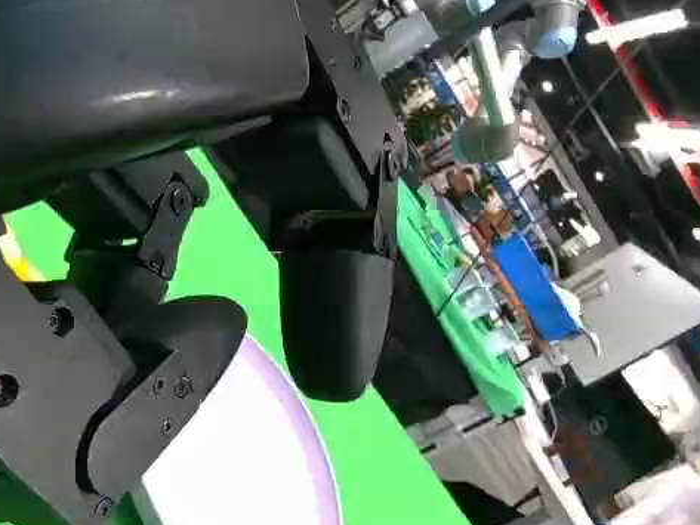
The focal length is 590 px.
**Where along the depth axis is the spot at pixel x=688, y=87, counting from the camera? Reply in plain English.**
About 17 feet from the camera.

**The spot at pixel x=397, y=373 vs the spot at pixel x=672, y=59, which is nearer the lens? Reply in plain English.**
The spot at pixel x=397, y=373.

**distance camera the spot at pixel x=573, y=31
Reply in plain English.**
The camera is 6 feet from the spot at pixel x=573, y=31.

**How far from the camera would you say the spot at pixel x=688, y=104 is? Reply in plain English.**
Looks like 18 feet.

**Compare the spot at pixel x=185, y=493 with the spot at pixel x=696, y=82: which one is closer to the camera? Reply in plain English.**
The spot at pixel x=185, y=493 sits closer.

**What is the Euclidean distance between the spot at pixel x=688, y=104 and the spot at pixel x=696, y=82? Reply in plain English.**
Around 1 foot.

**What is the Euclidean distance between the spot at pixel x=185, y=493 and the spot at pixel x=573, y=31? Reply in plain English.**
roughly 6 feet

